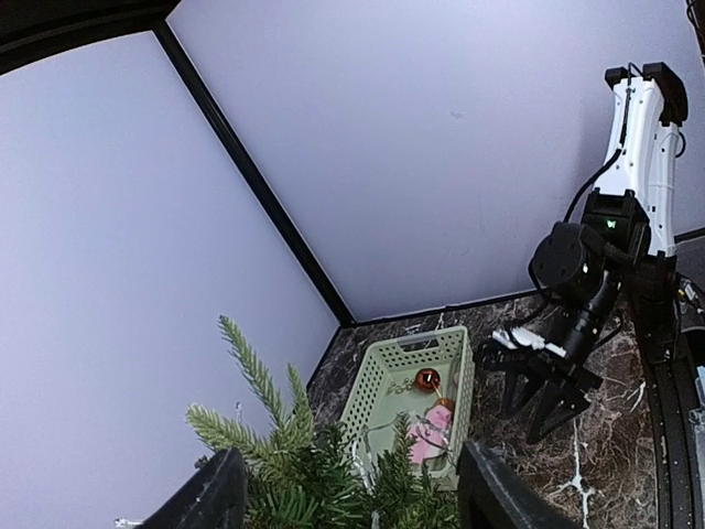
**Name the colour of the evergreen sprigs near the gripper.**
Green

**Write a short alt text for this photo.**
A gripper holds artificial evergreen sprigs near a plastic basket on a dark marbled surface, with a robot arm to the right.

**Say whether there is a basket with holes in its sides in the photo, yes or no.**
Yes, there is.

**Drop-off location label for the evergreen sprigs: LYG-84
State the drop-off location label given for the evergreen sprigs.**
LYG-84

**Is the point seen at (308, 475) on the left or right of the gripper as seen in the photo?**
left

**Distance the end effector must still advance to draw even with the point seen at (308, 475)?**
2.2 in

